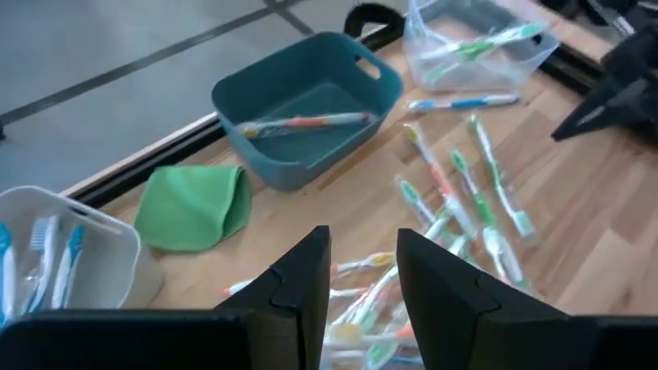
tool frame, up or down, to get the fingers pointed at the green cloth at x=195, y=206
down
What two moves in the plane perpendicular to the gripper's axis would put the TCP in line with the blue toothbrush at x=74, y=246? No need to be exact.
24 cm left / 10 cm down
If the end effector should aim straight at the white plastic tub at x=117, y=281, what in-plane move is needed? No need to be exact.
22 cm left / 14 cm down
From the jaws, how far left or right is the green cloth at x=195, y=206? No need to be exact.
16 cm left
